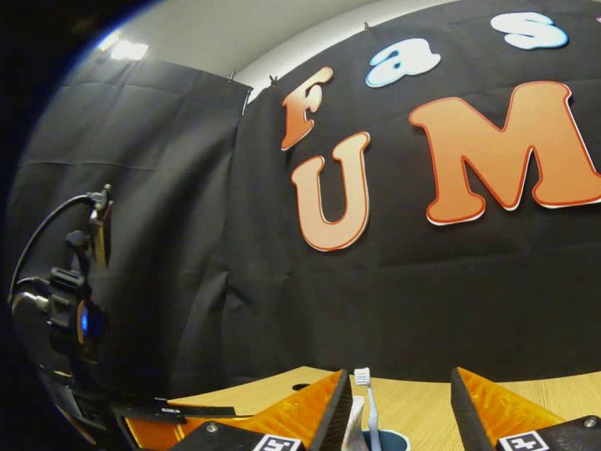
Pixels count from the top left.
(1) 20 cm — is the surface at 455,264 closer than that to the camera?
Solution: Nope
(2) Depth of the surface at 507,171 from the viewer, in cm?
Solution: 34.8
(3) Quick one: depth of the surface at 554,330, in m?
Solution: 0.260
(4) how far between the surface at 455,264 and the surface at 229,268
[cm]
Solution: 75.7
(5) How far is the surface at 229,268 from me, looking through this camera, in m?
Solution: 0.942
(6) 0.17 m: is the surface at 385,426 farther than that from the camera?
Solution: Yep
